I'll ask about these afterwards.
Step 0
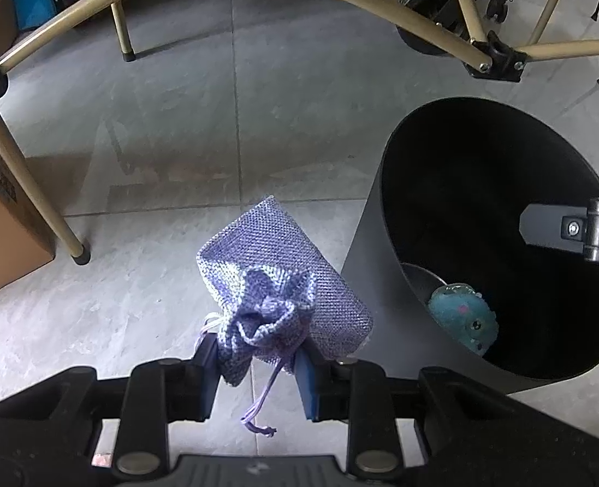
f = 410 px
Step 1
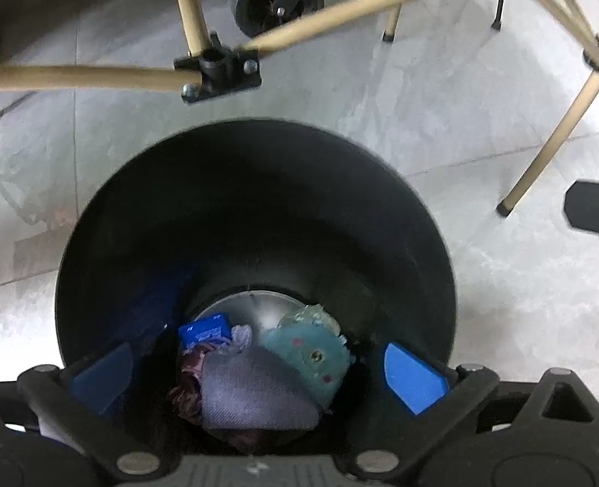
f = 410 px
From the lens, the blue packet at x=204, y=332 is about 432 millimeters away.
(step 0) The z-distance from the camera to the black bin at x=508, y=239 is 390 millimeters.
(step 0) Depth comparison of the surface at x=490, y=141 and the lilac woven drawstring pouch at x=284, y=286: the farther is the surface at x=490, y=141.
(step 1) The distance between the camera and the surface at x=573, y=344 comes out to 497 millimeters.
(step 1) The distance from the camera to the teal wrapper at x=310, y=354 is 377 millimeters.
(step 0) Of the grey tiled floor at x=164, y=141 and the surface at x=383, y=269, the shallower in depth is the surface at x=383, y=269.
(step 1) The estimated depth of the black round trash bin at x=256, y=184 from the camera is 304 millimeters.
